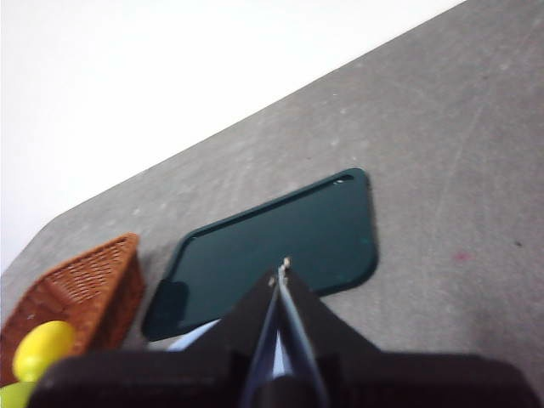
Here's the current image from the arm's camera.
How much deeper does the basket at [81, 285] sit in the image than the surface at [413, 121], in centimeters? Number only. 7.0
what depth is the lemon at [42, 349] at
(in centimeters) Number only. 38.0
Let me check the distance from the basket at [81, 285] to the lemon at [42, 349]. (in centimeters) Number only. 14.3
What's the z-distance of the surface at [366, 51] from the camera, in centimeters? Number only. 69.4
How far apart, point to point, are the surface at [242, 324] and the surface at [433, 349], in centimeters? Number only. 19.7
